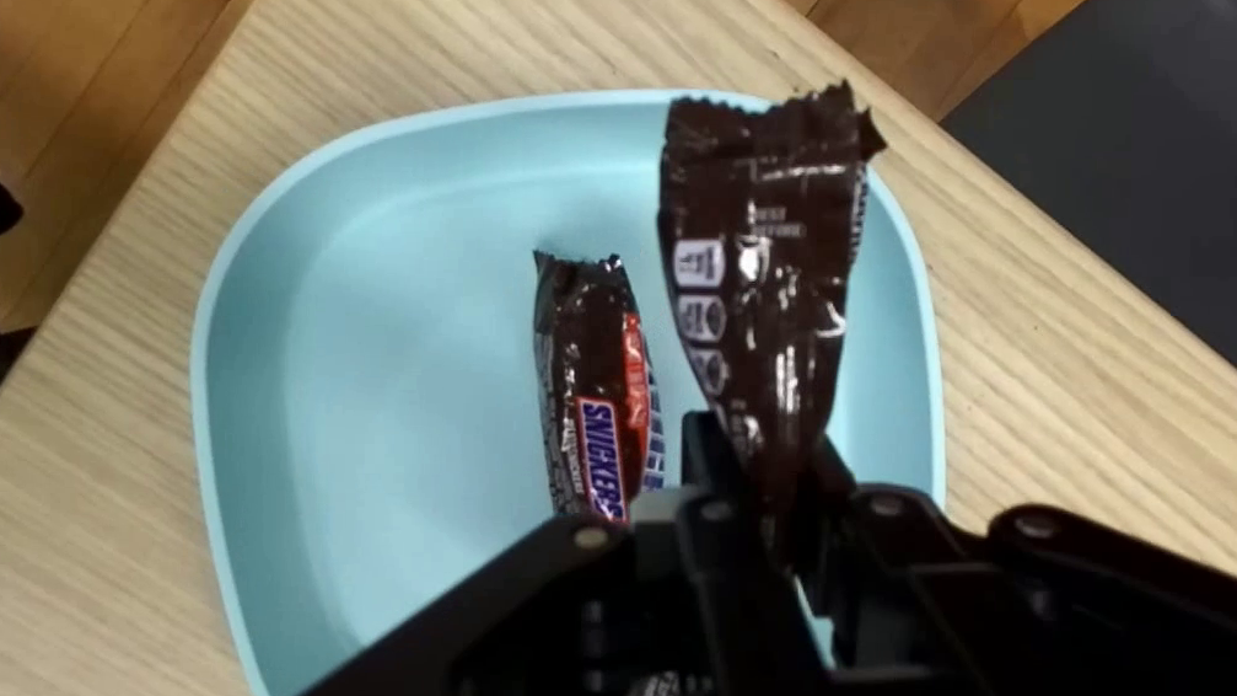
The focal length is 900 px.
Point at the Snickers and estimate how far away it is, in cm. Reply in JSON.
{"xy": [592, 411], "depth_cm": 22.1}
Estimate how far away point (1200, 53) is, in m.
0.545
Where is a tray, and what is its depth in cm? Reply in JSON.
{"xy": [397, 374], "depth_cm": 24.5}
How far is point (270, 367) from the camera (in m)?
0.235
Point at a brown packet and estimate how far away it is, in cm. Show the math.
Location: (758, 287)
Opposite edges: (668, 285), (845, 321)
Apparent size = √((845 - 668)² + (321 - 285)²) = 181 px
Actual size ≈ 2.7 cm
Distance from the camera = focal length × actual size / apparent size = 900 × 2.7 / 181 = 13.4 cm
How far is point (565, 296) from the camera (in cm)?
21.7
